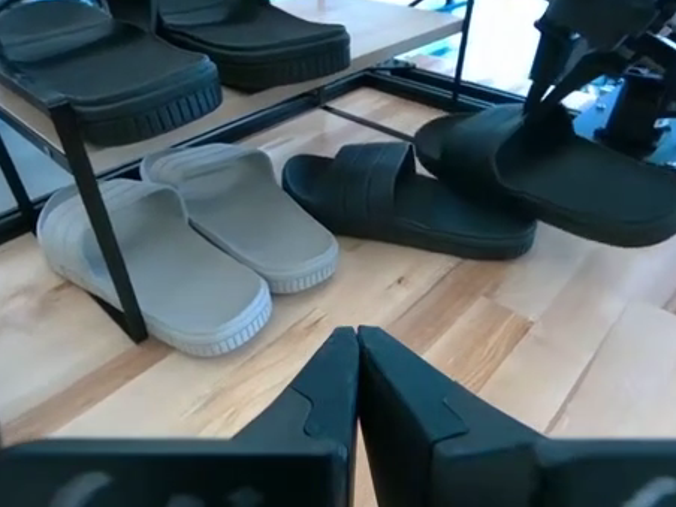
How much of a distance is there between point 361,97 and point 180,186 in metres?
0.36

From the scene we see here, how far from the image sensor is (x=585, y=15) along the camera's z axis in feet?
1.00

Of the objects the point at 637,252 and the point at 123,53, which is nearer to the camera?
the point at 123,53

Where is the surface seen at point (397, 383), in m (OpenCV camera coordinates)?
(0.009, 0.020, 0.074)

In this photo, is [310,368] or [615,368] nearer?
[310,368]

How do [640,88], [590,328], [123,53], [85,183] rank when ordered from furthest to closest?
1. [640,88]
2. [590,328]
3. [123,53]
4. [85,183]

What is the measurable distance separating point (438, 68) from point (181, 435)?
0.69 m

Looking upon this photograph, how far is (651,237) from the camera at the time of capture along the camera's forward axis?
338 mm

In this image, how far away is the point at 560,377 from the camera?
33.2 cm

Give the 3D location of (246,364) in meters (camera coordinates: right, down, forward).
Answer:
(-0.065, 0.078, 0.335)

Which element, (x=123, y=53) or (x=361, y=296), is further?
(x=361, y=296)

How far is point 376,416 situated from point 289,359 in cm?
26.3

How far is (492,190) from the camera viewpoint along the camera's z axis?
426mm

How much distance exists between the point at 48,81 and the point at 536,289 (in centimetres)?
37.5

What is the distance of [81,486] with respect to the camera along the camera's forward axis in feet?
0.11

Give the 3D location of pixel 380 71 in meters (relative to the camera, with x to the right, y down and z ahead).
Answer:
(0.066, -0.285, 0.766)

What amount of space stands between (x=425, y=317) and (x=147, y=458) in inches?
13.87

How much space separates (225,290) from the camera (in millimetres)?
353

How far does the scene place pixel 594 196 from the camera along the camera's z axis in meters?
0.37

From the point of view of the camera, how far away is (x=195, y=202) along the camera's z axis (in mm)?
449

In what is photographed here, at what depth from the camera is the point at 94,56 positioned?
30.7cm

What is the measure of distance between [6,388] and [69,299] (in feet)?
0.28

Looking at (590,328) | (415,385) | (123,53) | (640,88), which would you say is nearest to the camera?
(415,385)
